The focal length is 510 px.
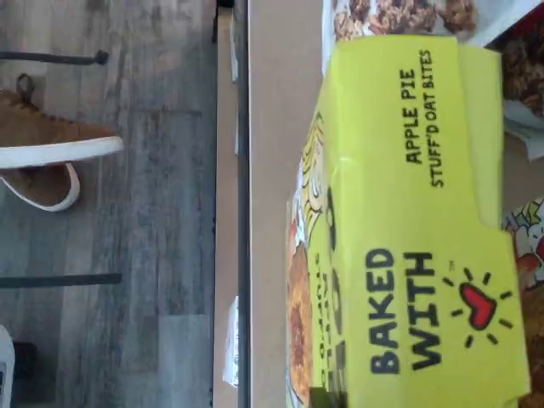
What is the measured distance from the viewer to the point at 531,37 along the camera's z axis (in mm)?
281

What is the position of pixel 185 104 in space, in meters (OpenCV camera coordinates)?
(-0.198, -0.229, 1.085)

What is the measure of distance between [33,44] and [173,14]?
0.30 metres

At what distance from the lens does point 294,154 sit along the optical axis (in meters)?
0.30

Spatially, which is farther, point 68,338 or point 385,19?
point 68,338

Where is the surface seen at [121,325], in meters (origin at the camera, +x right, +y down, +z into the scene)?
(-0.287, 0.205, 0.939)

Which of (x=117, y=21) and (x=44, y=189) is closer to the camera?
(x=44, y=189)

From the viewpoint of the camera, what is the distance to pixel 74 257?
37.86 inches

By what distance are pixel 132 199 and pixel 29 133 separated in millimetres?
223

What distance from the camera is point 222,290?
917mm

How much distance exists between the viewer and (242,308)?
303 millimetres

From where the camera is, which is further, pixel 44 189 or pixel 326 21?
pixel 44 189

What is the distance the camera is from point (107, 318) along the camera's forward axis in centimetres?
93.9

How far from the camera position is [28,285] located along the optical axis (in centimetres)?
93.5

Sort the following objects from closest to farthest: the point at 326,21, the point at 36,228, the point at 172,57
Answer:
1. the point at 326,21
2. the point at 36,228
3. the point at 172,57

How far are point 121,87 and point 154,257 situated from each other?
1.218ft

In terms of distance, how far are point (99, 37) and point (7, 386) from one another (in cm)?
74.6

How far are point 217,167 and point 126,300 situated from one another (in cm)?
30.1

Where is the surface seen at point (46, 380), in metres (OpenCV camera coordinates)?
(-0.404, 0.289, 0.895)

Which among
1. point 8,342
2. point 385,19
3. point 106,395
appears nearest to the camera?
point 385,19

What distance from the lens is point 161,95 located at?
108.3 cm

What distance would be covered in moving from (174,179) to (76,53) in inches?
13.57

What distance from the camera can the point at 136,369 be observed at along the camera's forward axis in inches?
36.28
